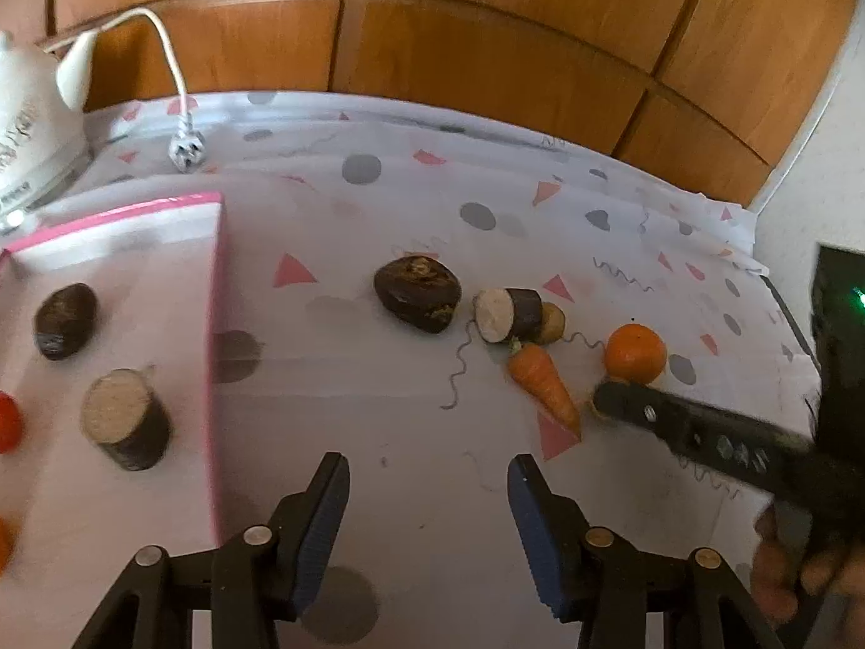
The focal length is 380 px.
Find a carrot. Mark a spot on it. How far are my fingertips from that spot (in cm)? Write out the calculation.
Where the fingertips would meet: at (426, 459), depth ≈ 13.1 cm
Carrot: at (532, 368), depth ≈ 19.3 cm
Forward = object depth - fingertip depth = 19.3 - 13.1 = 6.2 cm
Right of the fingertips ≈ 5.5 cm
Down from the fingertips ≈ -3.0 cm
Distance = √(forward² + right² + down²) = √(6.2² + 5.5² + (-3.0)²) = 8.8 cm
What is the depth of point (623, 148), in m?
0.430
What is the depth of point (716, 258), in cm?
38.8
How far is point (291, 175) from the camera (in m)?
0.249
